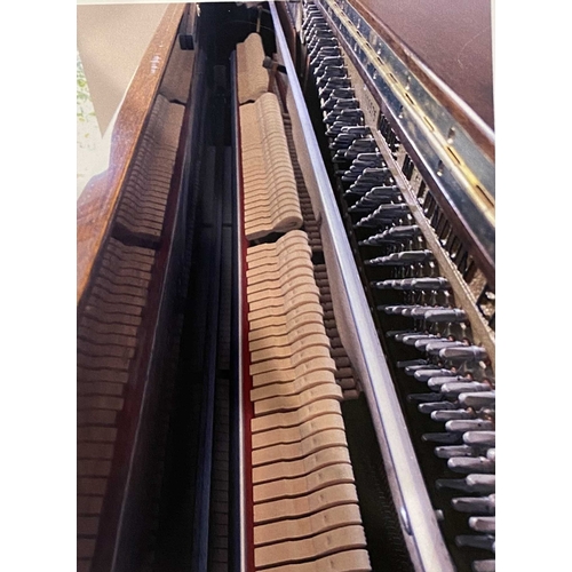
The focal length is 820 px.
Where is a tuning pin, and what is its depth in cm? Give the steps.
Pixel: (470, 463)
Edge pixels: (447, 461), (493, 467)
Size in pixels = sqrt((493 - 447)**2 + (467 - 461)**2) = 46 px
True size ~ 3.0 cm
Depth = focal length * true size / size in pixels = 820 * 3.0 / 46 = 53.5 cm
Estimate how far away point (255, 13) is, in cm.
62.9
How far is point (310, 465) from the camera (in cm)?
54.4
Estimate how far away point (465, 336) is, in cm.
54.6
